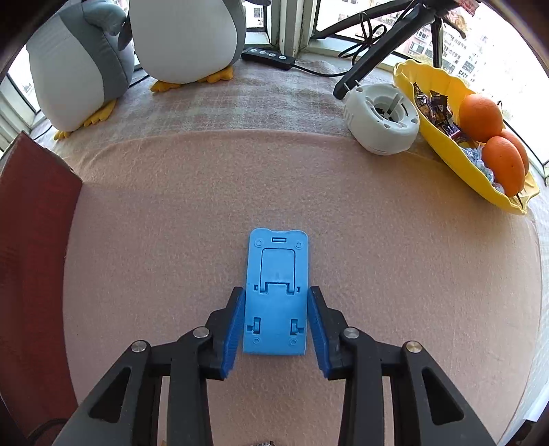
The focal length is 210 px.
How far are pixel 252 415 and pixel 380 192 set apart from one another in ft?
0.62

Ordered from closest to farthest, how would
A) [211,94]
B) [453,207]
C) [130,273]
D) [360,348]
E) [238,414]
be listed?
[360,348]
[238,414]
[130,273]
[453,207]
[211,94]

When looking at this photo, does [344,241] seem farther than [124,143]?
No

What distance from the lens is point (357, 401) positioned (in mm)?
44

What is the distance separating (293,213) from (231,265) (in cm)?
5.4

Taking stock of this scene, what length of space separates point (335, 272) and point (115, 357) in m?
0.18

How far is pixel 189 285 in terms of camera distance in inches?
5.06

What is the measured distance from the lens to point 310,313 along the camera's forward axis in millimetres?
105

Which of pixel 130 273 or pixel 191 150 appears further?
pixel 191 150

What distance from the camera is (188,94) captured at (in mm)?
181

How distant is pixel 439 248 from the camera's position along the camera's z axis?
0.454 feet

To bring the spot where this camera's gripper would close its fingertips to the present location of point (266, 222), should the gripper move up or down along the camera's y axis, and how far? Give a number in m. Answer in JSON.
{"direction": "up", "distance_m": 0.047}

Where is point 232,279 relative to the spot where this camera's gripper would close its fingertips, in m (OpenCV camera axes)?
(-0.028, -0.011, 0.001)

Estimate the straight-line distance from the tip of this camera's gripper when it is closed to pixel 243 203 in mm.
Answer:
67

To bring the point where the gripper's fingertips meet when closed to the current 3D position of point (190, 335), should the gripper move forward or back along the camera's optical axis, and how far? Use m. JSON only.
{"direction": "back", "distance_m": 0.055}

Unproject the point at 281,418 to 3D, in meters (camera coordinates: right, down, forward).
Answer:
(0.004, 0.122, 0.105)

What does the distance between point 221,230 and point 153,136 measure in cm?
12.6

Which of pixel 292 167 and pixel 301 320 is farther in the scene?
pixel 292 167

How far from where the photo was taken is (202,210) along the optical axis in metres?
0.14

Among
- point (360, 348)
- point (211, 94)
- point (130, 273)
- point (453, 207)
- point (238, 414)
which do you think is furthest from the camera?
point (211, 94)

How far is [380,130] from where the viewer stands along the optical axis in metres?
0.12

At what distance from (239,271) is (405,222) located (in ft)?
0.42

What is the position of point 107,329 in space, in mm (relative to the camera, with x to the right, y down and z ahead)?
(-132, 72, 116)

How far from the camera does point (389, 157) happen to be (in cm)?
15.9

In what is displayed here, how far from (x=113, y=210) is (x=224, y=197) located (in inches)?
4.02

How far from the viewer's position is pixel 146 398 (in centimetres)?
4.6

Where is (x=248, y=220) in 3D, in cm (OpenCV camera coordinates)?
(-1.8, -1.2, 14.1)
